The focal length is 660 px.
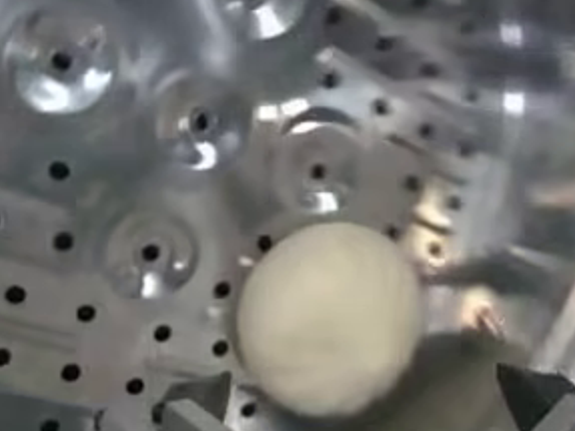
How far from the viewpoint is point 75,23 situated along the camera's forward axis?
0.742 ft

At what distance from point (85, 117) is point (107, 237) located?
0.144 ft

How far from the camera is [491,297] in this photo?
27.5 centimetres

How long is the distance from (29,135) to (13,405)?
0.10 m

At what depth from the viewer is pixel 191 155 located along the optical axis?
0.25 m

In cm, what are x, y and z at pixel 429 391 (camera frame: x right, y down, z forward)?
(6.1, 7.6, 27.8)

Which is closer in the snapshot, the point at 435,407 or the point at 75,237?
the point at 75,237

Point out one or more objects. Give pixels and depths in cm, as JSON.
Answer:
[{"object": "bun", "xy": [331, 321], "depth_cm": 24.3}]

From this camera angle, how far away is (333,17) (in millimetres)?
255

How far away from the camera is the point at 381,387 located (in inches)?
10.33

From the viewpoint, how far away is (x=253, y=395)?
0.908 ft

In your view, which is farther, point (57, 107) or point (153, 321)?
point (153, 321)

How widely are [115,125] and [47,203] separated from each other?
1.43 inches

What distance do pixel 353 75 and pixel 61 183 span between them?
0.12m

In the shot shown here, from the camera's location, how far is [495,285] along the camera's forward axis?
0.28m

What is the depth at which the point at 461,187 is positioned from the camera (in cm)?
28.4

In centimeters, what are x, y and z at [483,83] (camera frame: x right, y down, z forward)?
(8.4, -5.6, 27.6)
